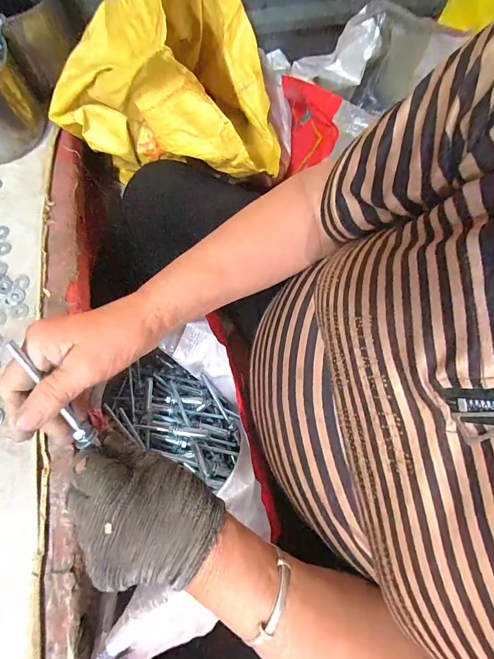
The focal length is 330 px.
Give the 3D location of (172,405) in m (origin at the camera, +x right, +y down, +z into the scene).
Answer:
(-0.117, 0.112, 0.492)

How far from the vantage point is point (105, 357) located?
9.05 inches

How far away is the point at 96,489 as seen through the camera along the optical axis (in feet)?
0.723

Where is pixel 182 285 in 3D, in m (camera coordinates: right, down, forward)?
(-0.055, -0.038, 0.263)

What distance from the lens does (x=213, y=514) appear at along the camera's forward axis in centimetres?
24.9

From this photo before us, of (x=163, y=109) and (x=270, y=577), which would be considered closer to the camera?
(x=270, y=577)

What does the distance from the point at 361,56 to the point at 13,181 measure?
2.083 ft

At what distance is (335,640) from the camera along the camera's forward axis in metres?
0.241

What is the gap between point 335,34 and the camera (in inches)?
22.17

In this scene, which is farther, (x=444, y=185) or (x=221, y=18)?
(x=221, y=18)

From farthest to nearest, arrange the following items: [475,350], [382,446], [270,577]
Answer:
[270,577]
[382,446]
[475,350]

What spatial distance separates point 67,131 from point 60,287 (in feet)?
0.761

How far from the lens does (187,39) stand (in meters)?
0.419

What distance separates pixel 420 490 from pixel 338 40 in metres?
0.723

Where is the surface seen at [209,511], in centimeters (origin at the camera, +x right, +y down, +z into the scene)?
(-3.0, 13.2, 24.8)

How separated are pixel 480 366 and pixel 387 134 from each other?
0.165m

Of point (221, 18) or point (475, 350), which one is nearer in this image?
point (475, 350)

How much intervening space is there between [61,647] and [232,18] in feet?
2.346

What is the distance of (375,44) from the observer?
57.1cm

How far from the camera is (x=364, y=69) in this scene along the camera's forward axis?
602 millimetres

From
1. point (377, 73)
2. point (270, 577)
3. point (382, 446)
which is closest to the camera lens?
point (382, 446)

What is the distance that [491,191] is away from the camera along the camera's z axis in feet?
0.537

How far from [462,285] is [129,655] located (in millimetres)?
398
